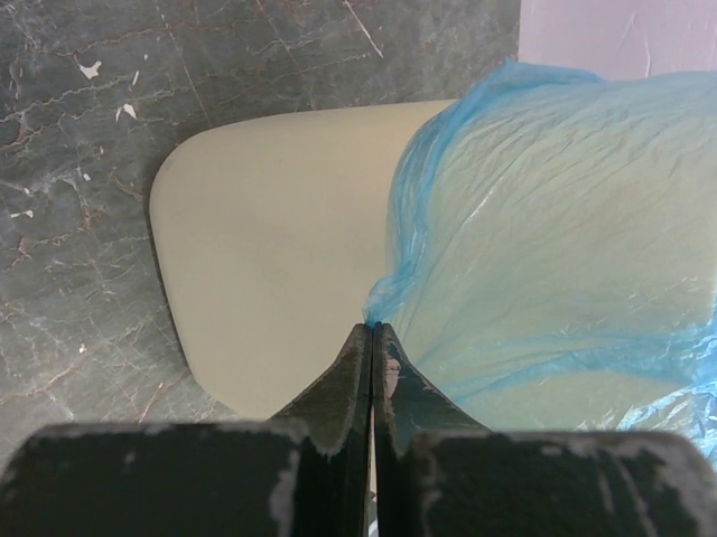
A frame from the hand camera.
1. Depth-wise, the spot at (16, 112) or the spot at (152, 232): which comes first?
the spot at (16, 112)
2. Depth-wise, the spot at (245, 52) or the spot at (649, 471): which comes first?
the spot at (649, 471)
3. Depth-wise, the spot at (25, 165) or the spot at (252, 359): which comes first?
the spot at (25, 165)
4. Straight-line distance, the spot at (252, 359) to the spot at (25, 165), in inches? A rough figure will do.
6 in
